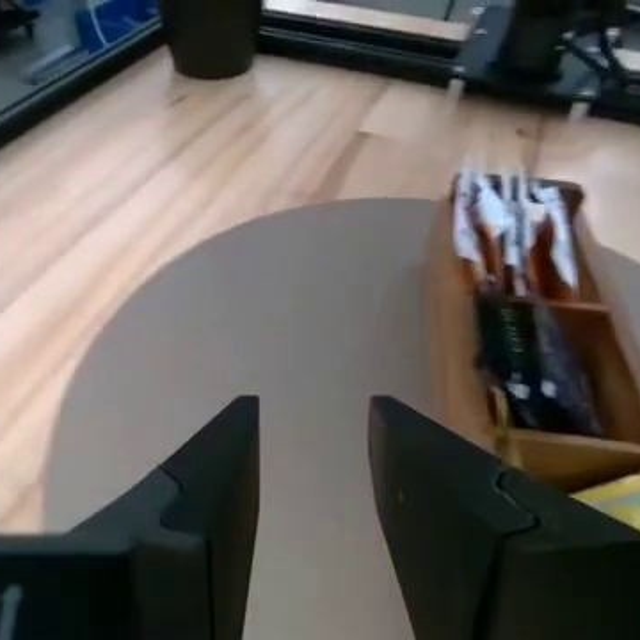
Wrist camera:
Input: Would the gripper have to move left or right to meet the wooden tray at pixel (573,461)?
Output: right
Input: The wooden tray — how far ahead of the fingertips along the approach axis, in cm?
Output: 8.9 cm
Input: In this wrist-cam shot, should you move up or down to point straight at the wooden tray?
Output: down
